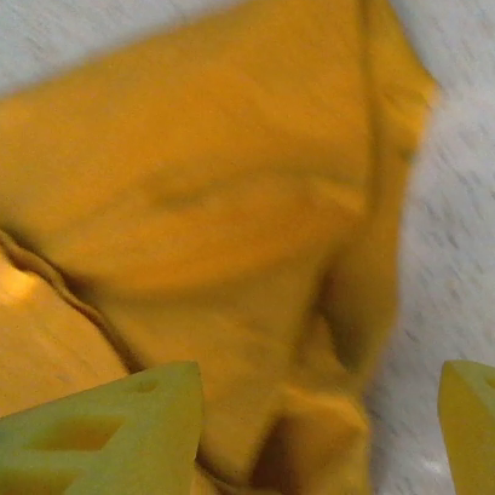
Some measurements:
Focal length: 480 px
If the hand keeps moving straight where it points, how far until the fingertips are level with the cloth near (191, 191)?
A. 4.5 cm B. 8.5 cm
B
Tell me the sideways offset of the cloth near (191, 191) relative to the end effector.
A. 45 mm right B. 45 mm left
B
